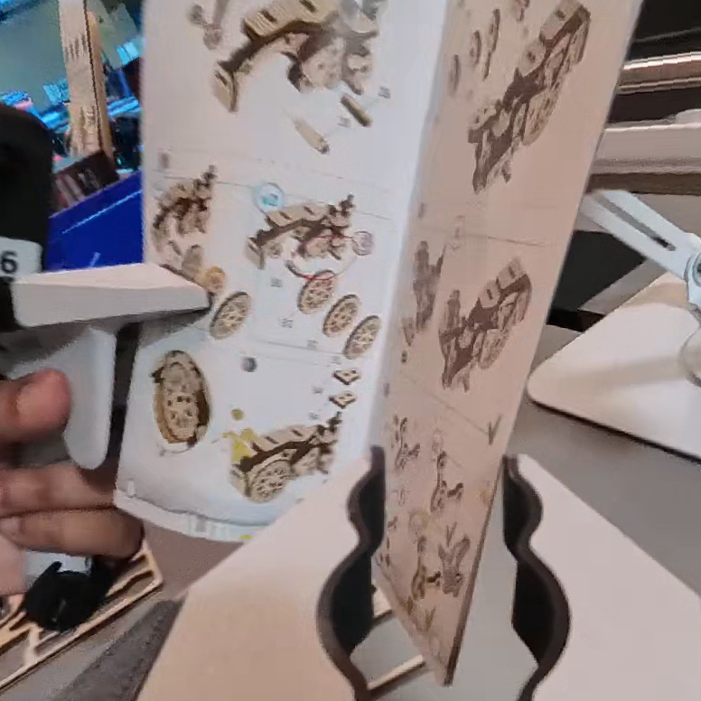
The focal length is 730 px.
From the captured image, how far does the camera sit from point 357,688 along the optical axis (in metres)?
0.07

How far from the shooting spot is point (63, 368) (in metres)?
0.25

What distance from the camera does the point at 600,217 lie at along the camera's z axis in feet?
1.21

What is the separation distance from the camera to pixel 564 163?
13.9 cm

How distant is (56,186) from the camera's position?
1.14 meters

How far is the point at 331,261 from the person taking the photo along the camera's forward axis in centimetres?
22.0

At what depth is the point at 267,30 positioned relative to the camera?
0.22 meters

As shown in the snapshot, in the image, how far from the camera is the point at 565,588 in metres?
0.09

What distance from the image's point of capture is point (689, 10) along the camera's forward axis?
22.5cm
